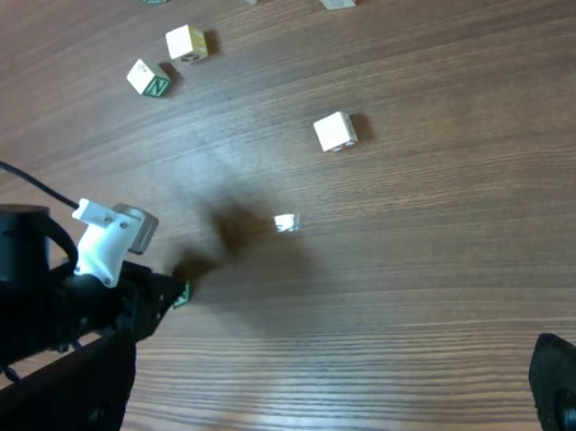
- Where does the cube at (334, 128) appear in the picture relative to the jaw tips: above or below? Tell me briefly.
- The cube at (334, 128) appears above the jaw tips in the picture.
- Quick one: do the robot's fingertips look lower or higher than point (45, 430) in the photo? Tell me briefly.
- The robot's fingertips are higher in the photo.
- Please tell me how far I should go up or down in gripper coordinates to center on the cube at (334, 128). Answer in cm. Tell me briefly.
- You'd move 3.0 centimeters down.
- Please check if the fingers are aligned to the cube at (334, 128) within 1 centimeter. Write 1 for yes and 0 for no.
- 0
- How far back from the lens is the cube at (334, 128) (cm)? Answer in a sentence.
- The estimated depth of the cube at (334, 128) from the camera is 40.4 centimeters.
